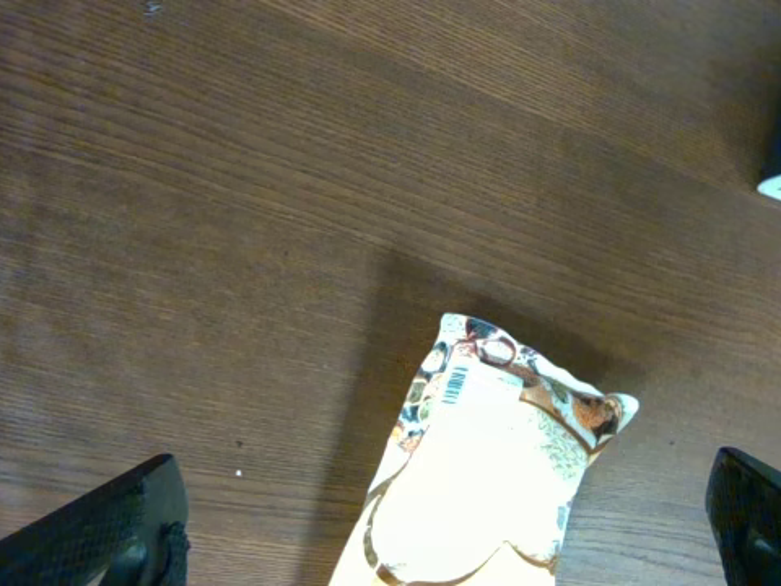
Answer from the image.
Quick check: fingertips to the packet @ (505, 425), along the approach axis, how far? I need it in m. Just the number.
0.171
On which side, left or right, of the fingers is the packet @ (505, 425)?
right
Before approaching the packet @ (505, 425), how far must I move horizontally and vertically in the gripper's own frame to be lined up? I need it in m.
right: 0.032 / down: 0.132
